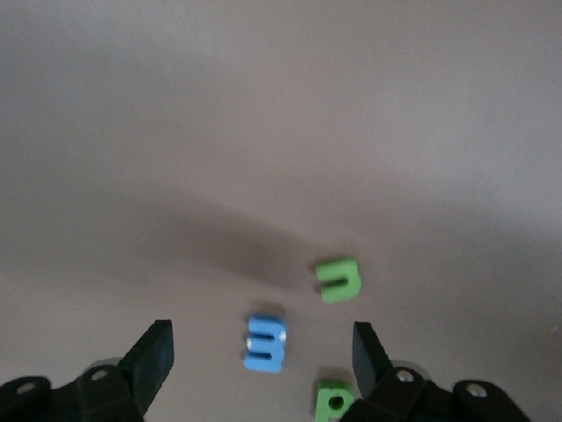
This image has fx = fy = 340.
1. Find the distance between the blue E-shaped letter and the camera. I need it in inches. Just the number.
8.3
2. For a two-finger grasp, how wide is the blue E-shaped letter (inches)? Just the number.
0.9
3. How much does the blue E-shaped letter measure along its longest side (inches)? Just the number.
1.4
